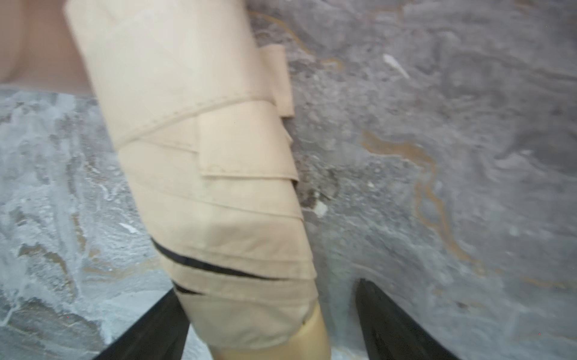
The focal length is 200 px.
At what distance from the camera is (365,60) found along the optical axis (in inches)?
3.34

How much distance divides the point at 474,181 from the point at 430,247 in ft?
0.10

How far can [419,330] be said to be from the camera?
0.06 metres

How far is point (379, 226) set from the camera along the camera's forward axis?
0.09m

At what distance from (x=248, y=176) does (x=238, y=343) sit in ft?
0.19

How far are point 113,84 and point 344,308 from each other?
12.5cm

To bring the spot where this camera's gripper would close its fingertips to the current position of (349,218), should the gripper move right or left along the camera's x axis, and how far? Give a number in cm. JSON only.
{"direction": "right", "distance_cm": 3.3}

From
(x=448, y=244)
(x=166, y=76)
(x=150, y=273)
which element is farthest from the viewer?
(x=150, y=273)

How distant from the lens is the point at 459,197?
0.273 ft

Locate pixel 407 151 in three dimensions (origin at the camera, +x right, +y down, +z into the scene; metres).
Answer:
(0.055, -0.010, 0.085)

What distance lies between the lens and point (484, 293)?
0.09 meters

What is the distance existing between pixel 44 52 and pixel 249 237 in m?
0.10

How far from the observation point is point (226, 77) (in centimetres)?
6.1

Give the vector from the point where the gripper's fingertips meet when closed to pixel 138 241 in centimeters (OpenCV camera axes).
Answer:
(-8.3, -1.5, 2.5)

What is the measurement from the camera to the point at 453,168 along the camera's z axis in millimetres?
83

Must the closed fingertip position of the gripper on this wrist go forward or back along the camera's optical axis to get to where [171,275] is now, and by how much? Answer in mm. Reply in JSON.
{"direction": "back", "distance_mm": 21}

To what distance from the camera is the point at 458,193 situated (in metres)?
0.08

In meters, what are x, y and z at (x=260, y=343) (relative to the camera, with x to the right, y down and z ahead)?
(-0.006, 0.057, 0.075)

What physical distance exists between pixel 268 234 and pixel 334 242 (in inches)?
1.62

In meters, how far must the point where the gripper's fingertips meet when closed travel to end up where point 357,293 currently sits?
0.04

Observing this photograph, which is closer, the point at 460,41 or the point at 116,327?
the point at 460,41

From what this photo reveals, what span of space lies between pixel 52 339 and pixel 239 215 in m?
0.19

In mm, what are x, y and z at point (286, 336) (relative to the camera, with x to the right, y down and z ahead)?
(4, 55, 75)

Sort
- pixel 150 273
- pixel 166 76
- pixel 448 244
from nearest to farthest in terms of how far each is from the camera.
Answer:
pixel 166 76, pixel 448 244, pixel 150 273

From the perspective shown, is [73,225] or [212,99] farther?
[73,225]

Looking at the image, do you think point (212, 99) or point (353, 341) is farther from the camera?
point (353, 341)

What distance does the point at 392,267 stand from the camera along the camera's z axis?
0.09 metres
